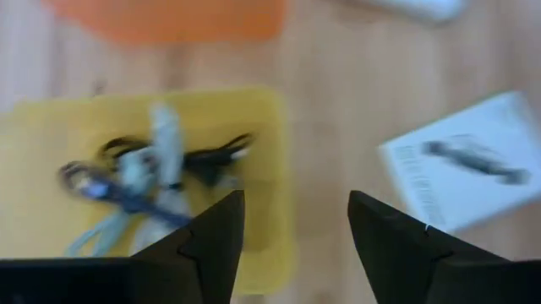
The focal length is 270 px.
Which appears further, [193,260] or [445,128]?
[445,128]

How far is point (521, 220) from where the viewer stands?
226 millimetres

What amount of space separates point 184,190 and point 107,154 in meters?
0.08

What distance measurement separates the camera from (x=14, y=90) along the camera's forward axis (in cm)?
24.7

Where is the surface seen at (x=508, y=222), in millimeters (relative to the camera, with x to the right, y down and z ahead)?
(197, 57, 226)

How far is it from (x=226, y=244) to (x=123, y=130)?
0.661 feet

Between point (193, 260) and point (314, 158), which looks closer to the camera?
point (193, 260)

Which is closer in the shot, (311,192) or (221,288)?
(221,288)

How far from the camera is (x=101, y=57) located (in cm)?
24.9

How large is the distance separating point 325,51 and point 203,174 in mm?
152

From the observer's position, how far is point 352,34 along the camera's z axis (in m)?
0.25

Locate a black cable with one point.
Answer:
[207, 157]

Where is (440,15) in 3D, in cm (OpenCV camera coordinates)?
(14.9, -12.3, 23.9)

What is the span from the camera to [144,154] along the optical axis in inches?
8.12

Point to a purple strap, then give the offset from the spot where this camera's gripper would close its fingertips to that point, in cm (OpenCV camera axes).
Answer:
(108, 192), offset (-13.2, 0.9, 9.3)

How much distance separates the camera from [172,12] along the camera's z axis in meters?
0.25

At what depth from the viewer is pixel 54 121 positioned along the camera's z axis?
211 mm

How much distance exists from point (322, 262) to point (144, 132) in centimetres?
18.7

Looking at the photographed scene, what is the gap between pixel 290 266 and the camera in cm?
22.5
